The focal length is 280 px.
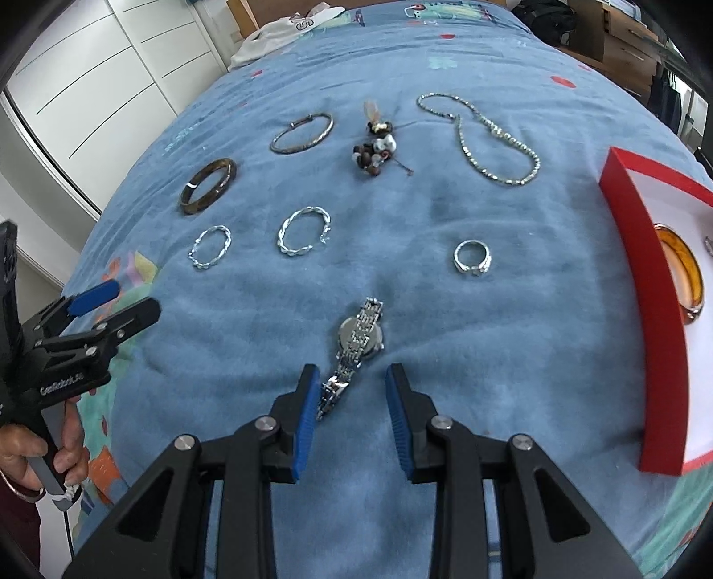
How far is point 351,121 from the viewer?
0.224 meters

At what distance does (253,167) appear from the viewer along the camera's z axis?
0.231m

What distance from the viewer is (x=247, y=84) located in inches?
18.77

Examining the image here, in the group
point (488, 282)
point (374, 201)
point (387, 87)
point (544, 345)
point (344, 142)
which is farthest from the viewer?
point (387, 87)

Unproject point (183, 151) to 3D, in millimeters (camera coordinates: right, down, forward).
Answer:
(-284, -249, 345)

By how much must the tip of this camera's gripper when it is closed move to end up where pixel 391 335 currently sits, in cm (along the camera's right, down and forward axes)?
(1.7, -1.9, 0.1)

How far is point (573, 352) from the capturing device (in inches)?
3.76

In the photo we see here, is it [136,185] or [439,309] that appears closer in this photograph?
[439,309]

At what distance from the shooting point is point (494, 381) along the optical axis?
10.4cm

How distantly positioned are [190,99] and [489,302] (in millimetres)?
1774

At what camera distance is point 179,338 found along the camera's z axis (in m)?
0.169

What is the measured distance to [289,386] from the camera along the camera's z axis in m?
0.135

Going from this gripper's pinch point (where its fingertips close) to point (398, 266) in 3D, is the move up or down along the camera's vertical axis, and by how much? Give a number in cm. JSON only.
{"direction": "up", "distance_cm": 5.4}

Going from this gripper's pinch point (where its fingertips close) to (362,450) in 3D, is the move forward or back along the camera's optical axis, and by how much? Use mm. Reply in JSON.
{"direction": "back", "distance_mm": 19}

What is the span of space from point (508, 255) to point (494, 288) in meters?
0.021

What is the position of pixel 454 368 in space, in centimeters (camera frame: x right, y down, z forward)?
(4.5, 3.0, 11.3)

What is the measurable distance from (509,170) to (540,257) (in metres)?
0.072

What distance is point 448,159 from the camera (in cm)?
16.4

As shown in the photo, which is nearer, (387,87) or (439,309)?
(439,309)

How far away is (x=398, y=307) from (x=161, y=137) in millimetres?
863

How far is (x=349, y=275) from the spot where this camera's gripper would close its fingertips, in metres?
0.054

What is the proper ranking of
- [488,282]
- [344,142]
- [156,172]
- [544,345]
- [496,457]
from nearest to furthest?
[496,457] → [544,345] → [488,282] → [344,142] → [156,172]

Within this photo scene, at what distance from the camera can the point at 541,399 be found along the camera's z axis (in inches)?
3.70

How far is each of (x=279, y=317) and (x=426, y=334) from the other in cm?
8.2

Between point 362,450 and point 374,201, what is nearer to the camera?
point 362,450

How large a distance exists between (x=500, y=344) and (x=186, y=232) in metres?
0.262

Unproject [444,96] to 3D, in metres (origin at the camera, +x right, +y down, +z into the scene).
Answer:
(0.096, -0.214, 0.217)
